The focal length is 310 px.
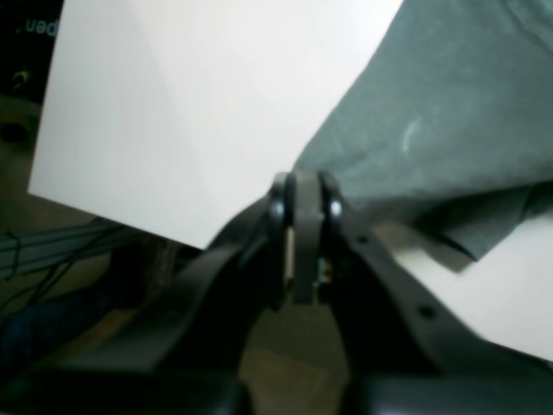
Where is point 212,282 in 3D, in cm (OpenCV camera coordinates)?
(-1.4, 1.7, 7.1)

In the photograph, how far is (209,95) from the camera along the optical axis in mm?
225

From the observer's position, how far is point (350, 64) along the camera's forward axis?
201mm

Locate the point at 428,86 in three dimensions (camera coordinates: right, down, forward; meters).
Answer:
(0.085, -0.068, 0.171)

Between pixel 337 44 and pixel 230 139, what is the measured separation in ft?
0.313

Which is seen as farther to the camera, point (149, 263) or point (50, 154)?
point (149, 263)

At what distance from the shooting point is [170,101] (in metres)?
0.231

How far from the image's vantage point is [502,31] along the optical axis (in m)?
0.168

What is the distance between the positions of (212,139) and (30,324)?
823 millimetres

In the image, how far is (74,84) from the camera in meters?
0.248

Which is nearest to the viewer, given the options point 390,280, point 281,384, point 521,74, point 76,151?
point 390,280

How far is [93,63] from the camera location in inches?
9.61

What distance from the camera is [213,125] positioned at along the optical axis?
0.225 metres

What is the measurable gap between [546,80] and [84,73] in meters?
0.306

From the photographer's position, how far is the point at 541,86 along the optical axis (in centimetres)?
15.9

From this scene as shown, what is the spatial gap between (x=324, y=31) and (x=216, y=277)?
191mm

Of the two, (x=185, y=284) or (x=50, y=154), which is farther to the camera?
(x=50, y=154)

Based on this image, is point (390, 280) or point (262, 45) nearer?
point (390, 280)

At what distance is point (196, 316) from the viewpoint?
63 millimetres

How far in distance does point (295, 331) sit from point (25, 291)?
1014 millimetres

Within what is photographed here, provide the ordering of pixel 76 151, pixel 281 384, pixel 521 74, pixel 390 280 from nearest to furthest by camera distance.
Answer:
pixel 390 280, pixel 521 74, pixel 76 151, pixel 281 384

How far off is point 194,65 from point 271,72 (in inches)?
2.22

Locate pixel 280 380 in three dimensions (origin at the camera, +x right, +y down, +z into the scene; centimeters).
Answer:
(1.4, 56.8, 102.2)
